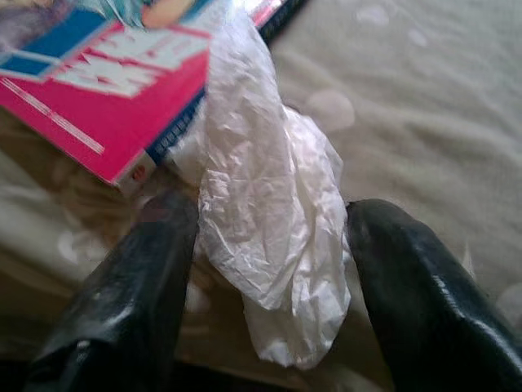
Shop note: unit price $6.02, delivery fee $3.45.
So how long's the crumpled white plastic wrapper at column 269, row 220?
Roughly 100 millimetres.
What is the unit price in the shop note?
$6.02
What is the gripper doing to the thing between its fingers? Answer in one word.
Grasping
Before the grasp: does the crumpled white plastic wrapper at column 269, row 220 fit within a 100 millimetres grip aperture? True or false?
True.
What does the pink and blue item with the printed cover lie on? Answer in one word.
Fabric
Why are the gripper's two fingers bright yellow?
They aren't yellow; they're black.
